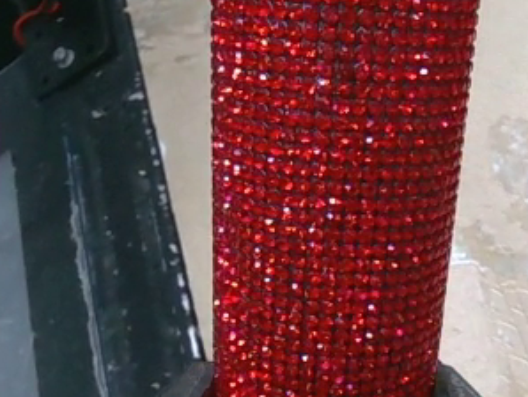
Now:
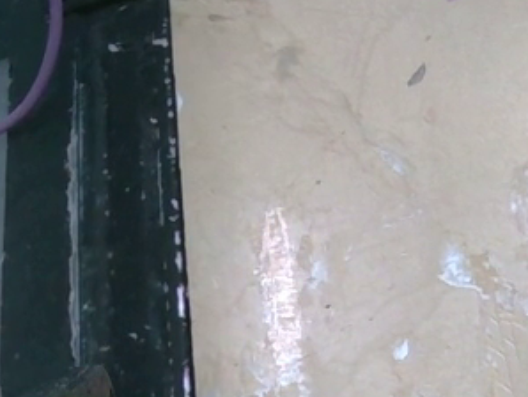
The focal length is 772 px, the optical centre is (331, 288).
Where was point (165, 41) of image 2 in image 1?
[141, 94]
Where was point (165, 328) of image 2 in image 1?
[184, 372]
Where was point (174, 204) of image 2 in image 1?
[173, 248]
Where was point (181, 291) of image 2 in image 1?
[192, 332]
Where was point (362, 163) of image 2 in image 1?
hidden
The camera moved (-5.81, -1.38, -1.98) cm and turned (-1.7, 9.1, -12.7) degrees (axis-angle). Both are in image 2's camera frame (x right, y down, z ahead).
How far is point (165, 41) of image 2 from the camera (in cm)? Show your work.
Match in image 1: (141, 94)
Lens distortion: small
With the camera's turn undone = (141, 94) rotated by (1.7, -9.1, 12.7) degrees = (57, 6)
Shift in x = 57 - 165 = -108 px
Pixels from centre = 57 - 331 = -274 px
Depth = (focal length * move right - pixels from centre * move ahead) / shift = (772 * (-5.81) - (-274) * (-1.98)) / (-108) = (-4485.32 - 542.52) / (-108) = -5027.84 / (-108) = 46.6 cm
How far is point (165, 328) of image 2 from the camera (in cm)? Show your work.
Match in image 1: (184, 372)
Lens distortion: small
With the camera's turn undone = (184, 372) rotated by (1.7, -9.1, 12.7) degrees = (40, 303)
Shift in x = 40 - 165 = -125 px
Pixels from centre = 40 - 331 = -291 px
Depth = (focal length * move right - pixels from centre * move ahead) / shift = (772 * (-5.81) - (-291) * (-1.98)) / (-125) = (-4485.32 - 576.18) / (-125) = -5061.5 / (-125) = 40.5 cm
